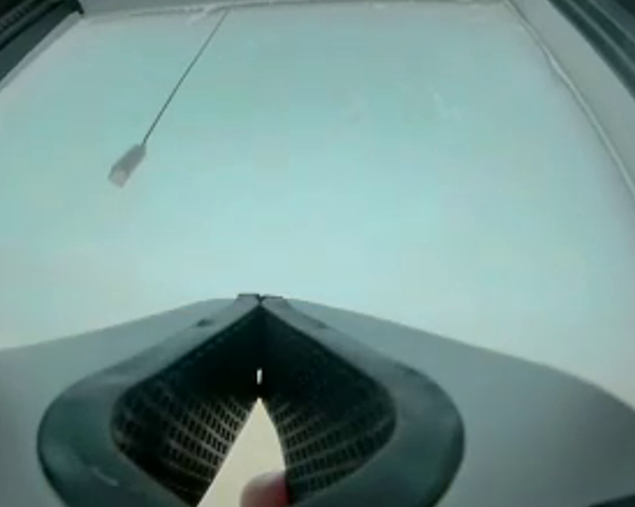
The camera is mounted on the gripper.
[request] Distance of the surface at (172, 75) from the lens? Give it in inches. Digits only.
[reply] 13.8
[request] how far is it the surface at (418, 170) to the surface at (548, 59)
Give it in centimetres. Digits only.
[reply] 24.9
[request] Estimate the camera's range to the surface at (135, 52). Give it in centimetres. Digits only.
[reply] 38.4
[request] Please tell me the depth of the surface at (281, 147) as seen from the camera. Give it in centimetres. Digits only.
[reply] 28.5
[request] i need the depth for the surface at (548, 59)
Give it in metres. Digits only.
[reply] 0.332
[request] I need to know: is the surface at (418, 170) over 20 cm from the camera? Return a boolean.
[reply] True
